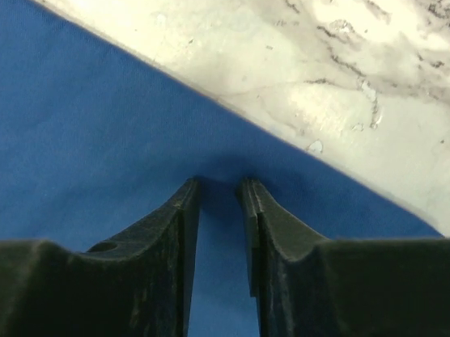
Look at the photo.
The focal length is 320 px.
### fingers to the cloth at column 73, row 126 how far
2.9 in.

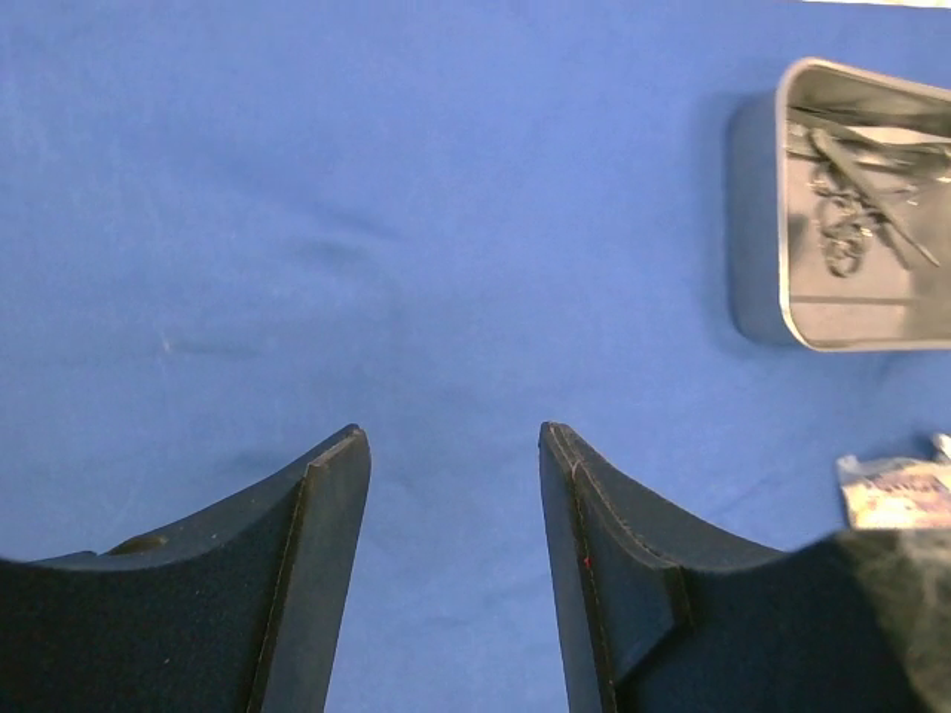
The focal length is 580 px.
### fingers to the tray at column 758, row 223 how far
9.9 in.

